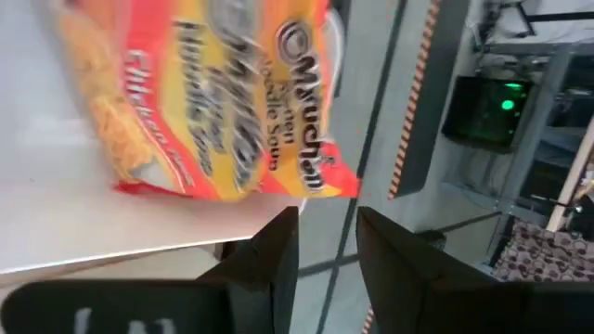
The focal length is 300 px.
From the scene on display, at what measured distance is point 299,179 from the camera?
17.0 centimetres

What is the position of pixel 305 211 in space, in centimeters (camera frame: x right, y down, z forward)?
(2.6, 22.3, 161.0)

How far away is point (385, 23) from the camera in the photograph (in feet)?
5.17

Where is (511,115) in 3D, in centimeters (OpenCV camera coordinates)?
(142.6, -36.4, 202.1)

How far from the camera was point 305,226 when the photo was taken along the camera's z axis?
5.404 feet

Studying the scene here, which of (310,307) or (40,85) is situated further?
(310,307)

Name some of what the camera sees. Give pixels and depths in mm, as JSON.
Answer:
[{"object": "orange noodle packet", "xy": [209, 102], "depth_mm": 141}]

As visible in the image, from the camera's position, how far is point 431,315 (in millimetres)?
56

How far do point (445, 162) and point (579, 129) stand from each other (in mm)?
882

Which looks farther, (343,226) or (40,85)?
(343,226)

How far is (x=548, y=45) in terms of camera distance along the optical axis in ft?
6.69

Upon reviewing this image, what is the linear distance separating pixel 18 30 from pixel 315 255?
1.74 meters

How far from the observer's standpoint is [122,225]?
14.7cm

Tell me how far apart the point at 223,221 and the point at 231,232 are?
1.1 centimetres

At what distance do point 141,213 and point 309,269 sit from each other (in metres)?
1.71

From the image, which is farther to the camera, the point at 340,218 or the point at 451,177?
the point at 451,177

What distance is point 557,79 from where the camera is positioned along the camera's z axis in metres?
1.97

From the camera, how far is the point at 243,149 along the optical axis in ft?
0.50
